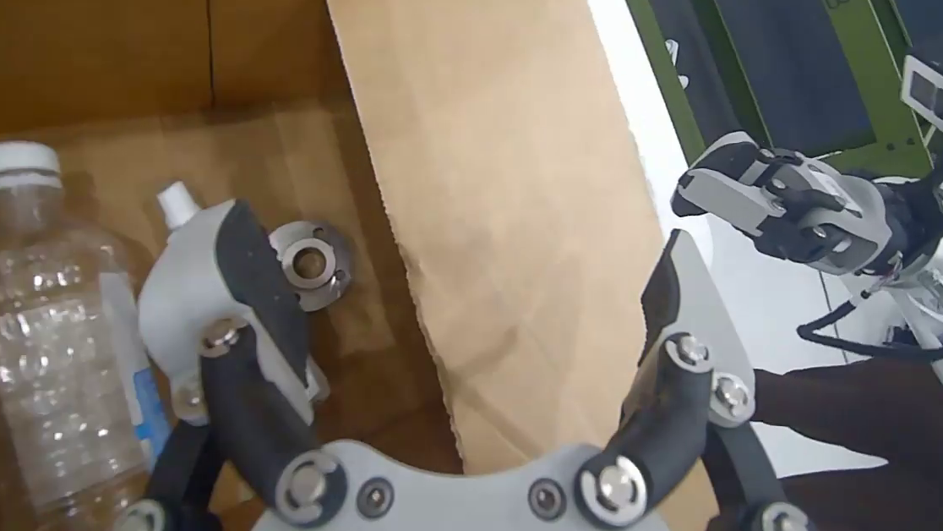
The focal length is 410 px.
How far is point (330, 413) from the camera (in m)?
0.240
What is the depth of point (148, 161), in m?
0.223
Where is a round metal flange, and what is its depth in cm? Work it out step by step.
Pixel: (293, 242)
Edge pixels: (299, 221), (335, 300)
Apparent span = sqrt((335 - 299)^2 + (300 - 221)^2) = 87 px
True span ≈ 5.3 cm
Depth = focal length * true span / apparent span = 410 * 5.3 / 87 = 25.0 cm
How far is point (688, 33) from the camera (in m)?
1.005
